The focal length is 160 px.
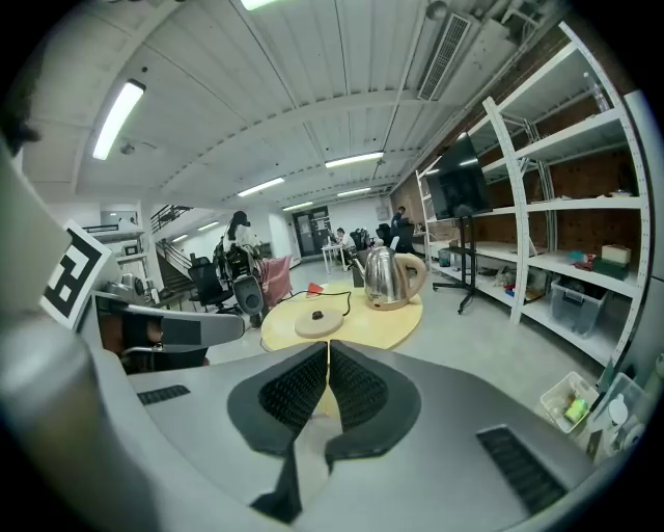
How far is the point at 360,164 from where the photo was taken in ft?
12.923

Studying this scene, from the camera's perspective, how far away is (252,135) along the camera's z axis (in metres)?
1.843

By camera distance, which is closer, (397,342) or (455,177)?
(397,342)

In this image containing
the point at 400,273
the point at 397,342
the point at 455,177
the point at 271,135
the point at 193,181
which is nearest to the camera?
the point at 397,342

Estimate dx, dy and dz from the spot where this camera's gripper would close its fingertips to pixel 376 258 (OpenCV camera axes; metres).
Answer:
(0.160, -0.066, 0.391)

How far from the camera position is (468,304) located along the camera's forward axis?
1418 millimetres

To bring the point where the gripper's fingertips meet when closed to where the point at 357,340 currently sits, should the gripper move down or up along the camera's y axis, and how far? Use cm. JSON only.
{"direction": "down", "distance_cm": 14.1}

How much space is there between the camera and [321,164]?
3687 mm

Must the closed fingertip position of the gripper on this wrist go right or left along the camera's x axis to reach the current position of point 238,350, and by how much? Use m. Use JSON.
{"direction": "left", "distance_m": 1.004}

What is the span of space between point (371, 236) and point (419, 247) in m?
1.680

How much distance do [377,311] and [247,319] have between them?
7.838 feet

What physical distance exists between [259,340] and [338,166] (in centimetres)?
430.4

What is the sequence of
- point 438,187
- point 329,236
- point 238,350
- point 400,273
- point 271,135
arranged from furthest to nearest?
point 329,236 > point 271,135 > point 438,187 > point 238,350 > point 400,273

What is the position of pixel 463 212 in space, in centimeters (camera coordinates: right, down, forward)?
(139.7, -51.8, 129.7)

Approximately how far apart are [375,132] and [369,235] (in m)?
3.361

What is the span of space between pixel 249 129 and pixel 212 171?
1.519 m

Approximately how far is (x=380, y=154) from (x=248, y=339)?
3872 mm

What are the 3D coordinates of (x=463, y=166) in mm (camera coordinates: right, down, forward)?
(1233, -878, 1041)

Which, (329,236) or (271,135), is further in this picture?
(329,236)

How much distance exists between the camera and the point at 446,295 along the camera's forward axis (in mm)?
1782

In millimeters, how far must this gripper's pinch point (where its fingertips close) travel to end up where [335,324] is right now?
347

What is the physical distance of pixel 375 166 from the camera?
13.736ft

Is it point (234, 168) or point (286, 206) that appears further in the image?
point (286, 206)

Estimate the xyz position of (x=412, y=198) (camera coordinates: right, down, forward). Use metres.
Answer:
(2.619, -1.991, 4.394)

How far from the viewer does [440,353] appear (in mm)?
957

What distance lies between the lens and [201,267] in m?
2.287

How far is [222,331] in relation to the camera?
0.381ft
